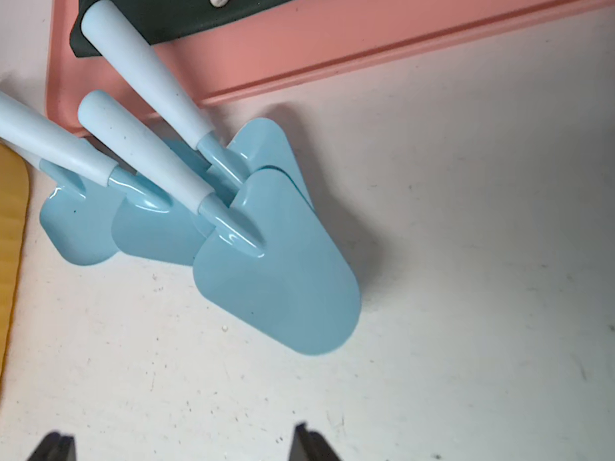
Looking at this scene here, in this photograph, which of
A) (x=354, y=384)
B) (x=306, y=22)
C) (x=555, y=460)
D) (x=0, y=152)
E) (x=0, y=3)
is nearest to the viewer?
(x=555, y=460)

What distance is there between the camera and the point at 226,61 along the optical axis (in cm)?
26.8

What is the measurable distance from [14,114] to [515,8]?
265 millimetres

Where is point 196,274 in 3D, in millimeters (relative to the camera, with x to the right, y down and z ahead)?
(-61, 22, 241)

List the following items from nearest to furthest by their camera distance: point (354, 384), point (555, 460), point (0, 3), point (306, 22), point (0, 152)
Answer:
point (555, 460), point (354, 384), point (306, 22), point (0, 152), point (0, 3)

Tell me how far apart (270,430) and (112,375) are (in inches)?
4.29

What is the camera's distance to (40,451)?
0.08 m

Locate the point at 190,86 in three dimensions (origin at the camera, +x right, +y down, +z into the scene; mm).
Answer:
(-74, -86, 273)

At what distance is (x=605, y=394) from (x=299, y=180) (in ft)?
0.44

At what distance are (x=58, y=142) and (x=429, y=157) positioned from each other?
20.5cm

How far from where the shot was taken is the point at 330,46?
247mm

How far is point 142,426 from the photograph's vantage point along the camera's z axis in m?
0.26

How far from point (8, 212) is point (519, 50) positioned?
0.32 m

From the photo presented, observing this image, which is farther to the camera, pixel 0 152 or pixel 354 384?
pixel 0 152

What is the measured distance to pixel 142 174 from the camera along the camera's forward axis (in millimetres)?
249

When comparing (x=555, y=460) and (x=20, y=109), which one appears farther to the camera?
(x=20, y=109)

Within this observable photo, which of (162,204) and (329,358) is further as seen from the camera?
(162,204)

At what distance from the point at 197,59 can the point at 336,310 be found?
0.17 metres

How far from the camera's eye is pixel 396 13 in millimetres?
239

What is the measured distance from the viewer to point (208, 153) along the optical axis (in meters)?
0.24

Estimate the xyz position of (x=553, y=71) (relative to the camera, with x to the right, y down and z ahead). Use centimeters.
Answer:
(9.6, -6.3, 21.9)

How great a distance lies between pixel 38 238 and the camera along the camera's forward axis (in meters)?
0.31

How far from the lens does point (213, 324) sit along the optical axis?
0.832 feet
